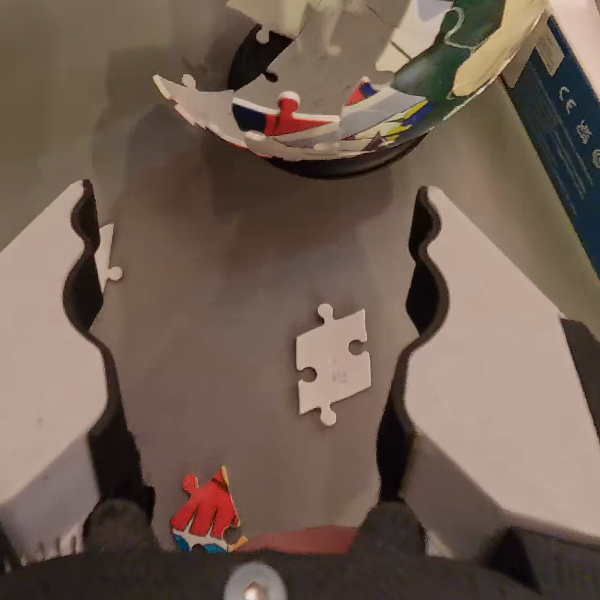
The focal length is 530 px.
**Question:** Ranking the spot at pixel (17, 141) and the spot at pixel (337, 34) by distance from the camera, which comes out farther?
**Answer:** The spot at pixel (17, 141) lies farther out.

**Question:** Distance of the spot at pixel (143, 153) from the lens (millimetres)?
**Answer:** Depth: 219 mm.

**Question:** From where this photo was taken, how far away is the spot at pixel (226, 85) (millimetres)?
**Answer:** It's 217 mm away.

**Question:** What's the camera's distance to the spot at pixel (193, 30) (millimetres)?
**Answer:** I'd say 228 mm.

**Question:** In this picture, how far from the camera is the spot at pixel (117, 131) (millimetres)?
**Answer:** The camera is 222 mm from the spot at pixel (117, 131).

**Question:** Estimate depth: the spot at pixel (147, 324). I need it in millimetres.
**Answer:** About 206 mm.

